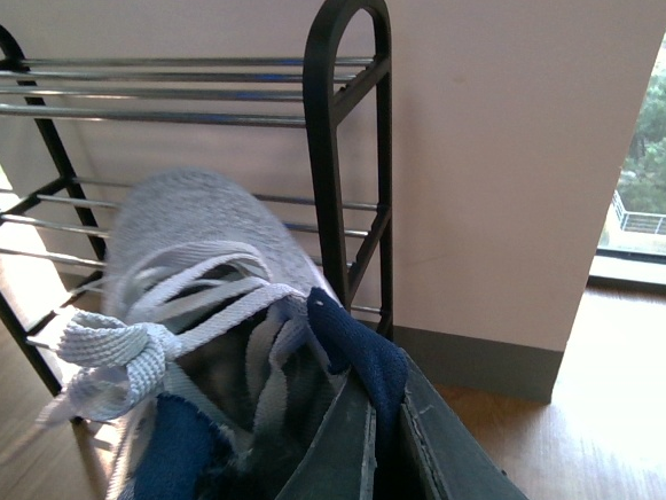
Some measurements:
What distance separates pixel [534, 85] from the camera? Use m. approx. 0.446 m
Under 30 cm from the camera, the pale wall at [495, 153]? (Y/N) N
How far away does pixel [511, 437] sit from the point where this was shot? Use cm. approx. 68.1 cm
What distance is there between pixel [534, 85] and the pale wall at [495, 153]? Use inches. approx. 3.0 in
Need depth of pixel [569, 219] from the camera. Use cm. approx. 51.5 cm
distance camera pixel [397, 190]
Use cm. approx. 53.4 cm
